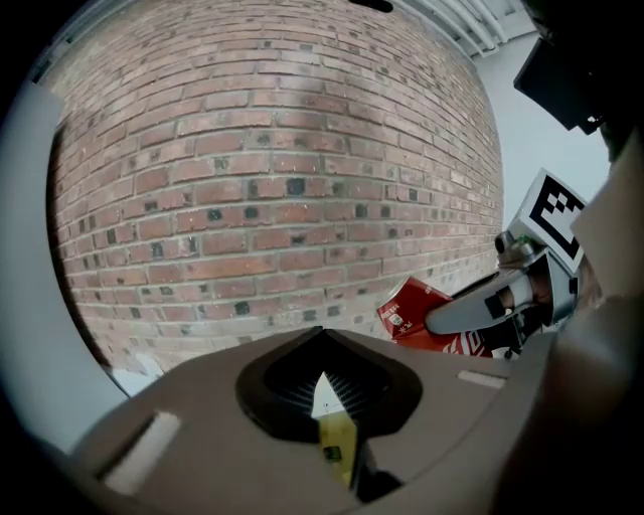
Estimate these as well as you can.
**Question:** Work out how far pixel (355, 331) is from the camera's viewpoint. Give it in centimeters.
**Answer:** 49.9 centimeters.

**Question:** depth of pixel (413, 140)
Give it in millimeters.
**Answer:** 392 millimeters.

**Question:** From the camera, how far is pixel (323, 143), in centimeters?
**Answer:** 32.3 centimeters.

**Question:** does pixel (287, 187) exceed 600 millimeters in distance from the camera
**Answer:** Nope.

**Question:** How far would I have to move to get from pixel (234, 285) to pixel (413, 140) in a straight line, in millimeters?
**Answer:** 695 millimeters.

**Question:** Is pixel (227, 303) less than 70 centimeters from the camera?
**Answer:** Yep.

